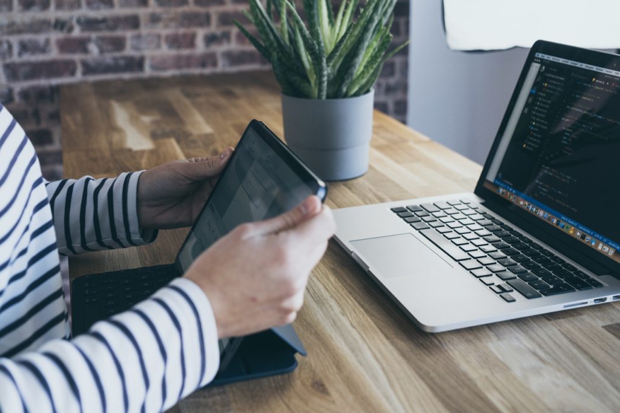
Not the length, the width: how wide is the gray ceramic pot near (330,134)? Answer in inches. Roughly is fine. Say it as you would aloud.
six inches
